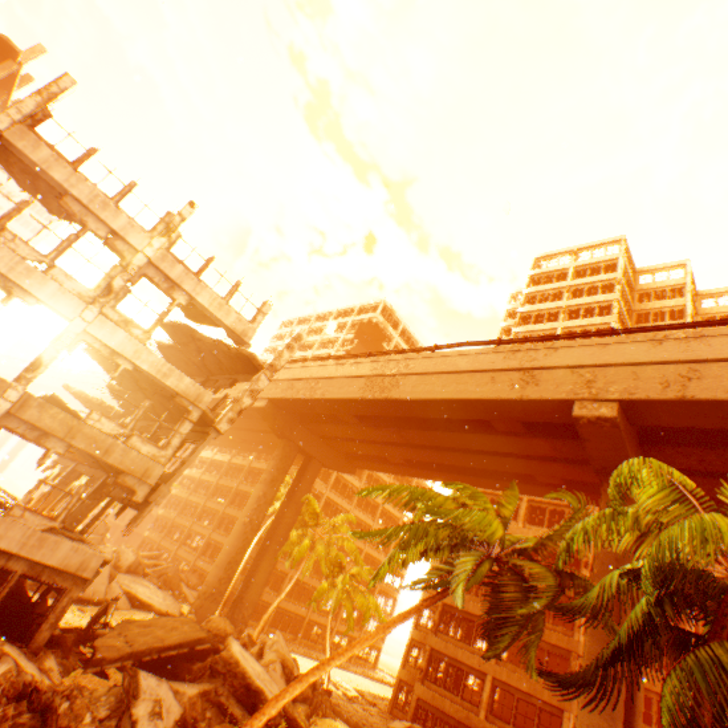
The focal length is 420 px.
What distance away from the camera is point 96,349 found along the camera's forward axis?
14078 mm

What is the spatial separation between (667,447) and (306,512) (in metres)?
26.9

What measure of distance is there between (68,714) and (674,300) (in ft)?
170

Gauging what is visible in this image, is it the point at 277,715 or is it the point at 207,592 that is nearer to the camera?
the point at 277,715

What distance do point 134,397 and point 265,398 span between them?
13880 millimetres

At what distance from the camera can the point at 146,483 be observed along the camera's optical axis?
49.1 ft

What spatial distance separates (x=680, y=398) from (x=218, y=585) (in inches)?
1154

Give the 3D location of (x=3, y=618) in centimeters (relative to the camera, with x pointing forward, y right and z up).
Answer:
(1370, -1087, -767)

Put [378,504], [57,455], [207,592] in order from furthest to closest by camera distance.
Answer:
1. [378,504]
2. [207,592]
3. [57,455]

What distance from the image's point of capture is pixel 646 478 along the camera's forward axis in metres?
8.90

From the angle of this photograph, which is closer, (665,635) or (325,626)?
(665,635)

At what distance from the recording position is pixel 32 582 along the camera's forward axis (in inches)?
823

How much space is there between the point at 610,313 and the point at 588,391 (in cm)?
2761

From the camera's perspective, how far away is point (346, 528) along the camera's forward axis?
35.5 m

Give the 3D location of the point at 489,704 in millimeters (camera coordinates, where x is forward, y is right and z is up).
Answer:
(27801, 8088, -21629)

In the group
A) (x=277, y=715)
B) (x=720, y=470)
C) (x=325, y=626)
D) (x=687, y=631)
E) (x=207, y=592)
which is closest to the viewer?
(x=687, y=631)

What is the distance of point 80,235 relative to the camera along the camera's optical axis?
45.3 ft

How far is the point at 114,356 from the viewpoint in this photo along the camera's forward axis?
14.4 meters

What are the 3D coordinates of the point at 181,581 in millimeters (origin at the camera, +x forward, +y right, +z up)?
(36383, -14908, -17756)

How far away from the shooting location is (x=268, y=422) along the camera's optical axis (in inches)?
1348

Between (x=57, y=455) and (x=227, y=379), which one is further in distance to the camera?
(x=57, y=455)

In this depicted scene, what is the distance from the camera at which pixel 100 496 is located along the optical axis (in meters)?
18.4

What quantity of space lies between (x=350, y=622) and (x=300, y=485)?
409 inches
